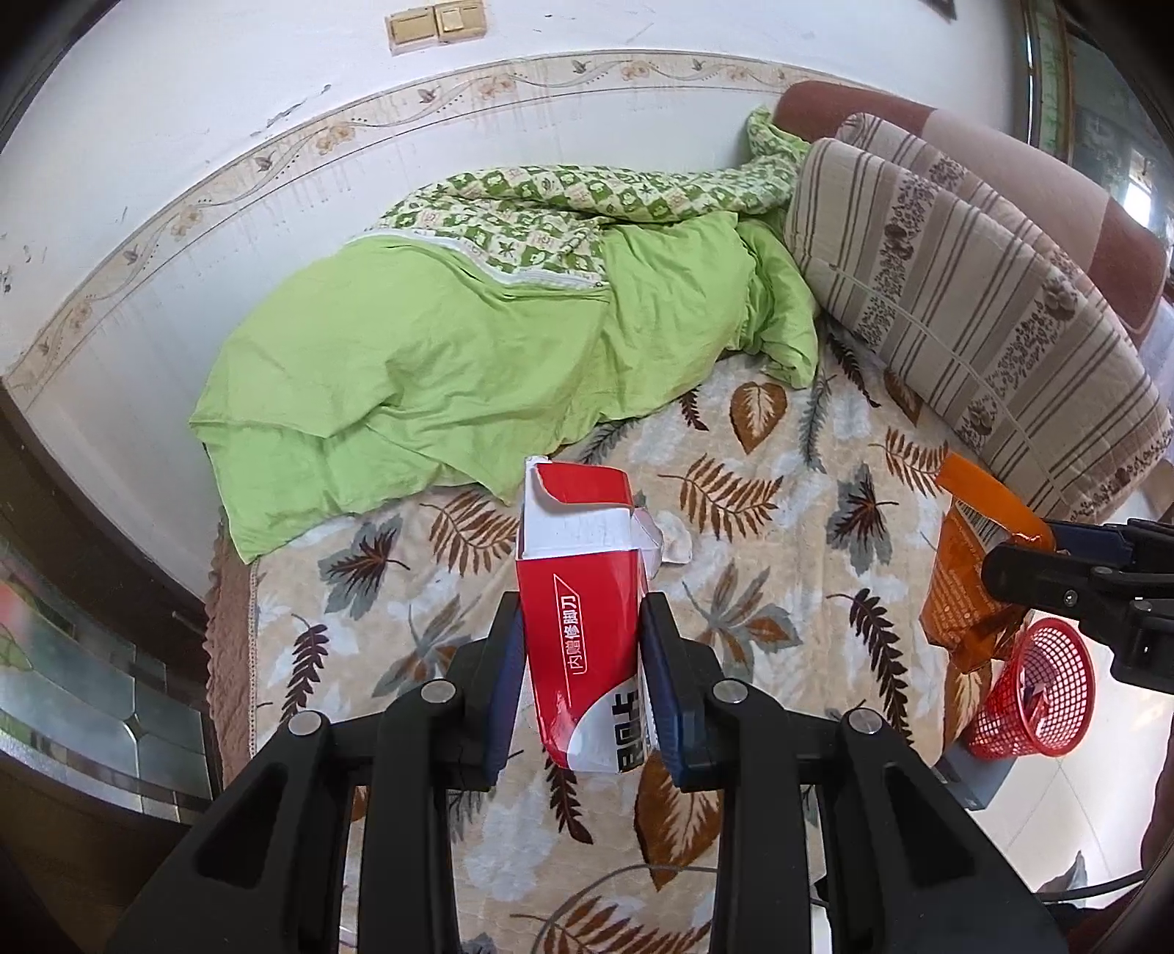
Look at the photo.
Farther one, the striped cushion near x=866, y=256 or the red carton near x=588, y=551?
the striped cushion

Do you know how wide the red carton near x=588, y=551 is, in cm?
2.9cm

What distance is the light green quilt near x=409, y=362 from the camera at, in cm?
52.8cm

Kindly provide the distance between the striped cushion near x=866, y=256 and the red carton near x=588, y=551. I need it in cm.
76.6cm

